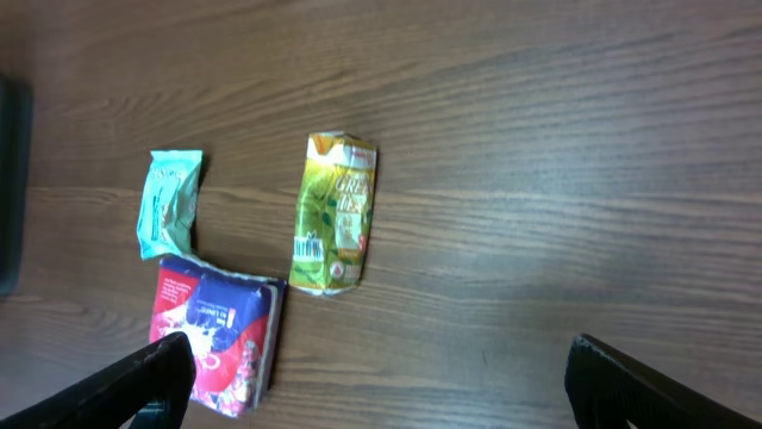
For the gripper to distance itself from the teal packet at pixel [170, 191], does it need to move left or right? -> Right.
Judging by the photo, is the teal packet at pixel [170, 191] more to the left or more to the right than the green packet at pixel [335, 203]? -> Left.
